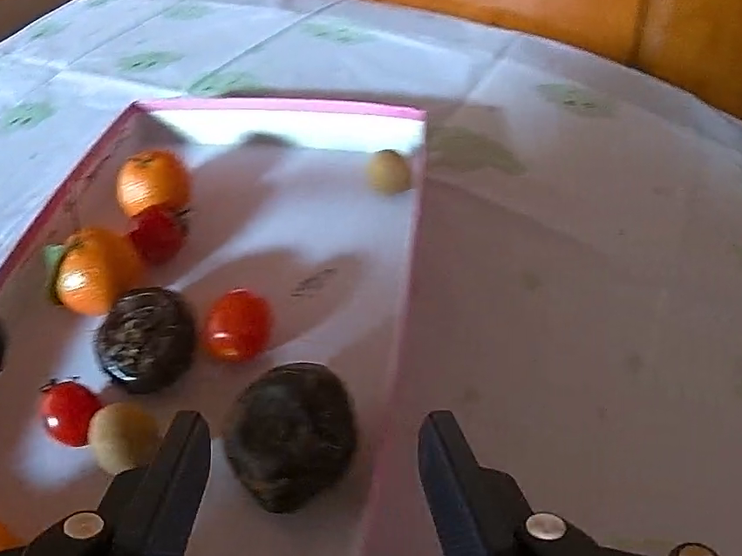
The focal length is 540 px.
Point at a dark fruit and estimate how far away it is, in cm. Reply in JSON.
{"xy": [292, 432], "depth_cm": 16.5}
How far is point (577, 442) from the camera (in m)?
0.188
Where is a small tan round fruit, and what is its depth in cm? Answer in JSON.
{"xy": [123, 436], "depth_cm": 17.4}
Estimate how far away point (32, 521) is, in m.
0.173
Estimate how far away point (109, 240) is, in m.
0.224
